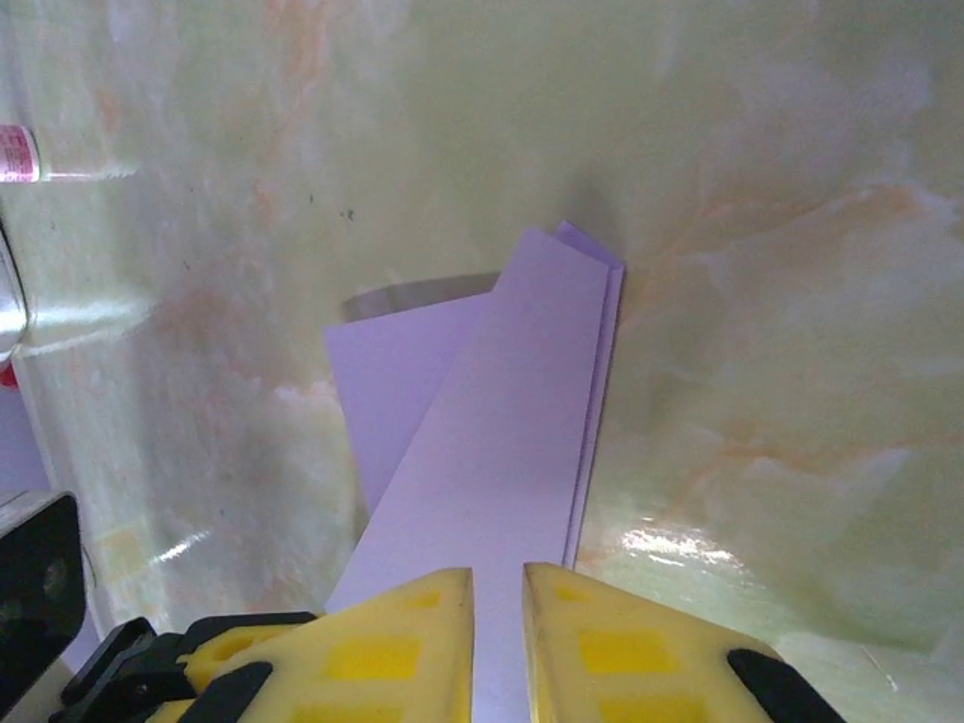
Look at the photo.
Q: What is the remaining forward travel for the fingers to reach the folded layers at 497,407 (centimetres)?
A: 3.7
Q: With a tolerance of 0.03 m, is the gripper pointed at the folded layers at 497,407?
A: Yes.
